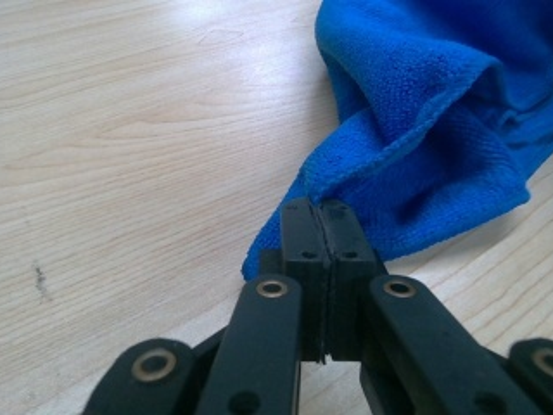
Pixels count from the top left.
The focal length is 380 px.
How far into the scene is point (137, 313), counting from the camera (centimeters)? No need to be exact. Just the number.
13

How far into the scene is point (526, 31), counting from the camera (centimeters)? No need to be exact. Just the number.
19

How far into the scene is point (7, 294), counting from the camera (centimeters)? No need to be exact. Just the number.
13

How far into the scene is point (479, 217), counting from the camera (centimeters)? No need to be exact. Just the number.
14

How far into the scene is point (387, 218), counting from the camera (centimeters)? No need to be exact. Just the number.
14

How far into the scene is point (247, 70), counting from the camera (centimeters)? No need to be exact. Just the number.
22

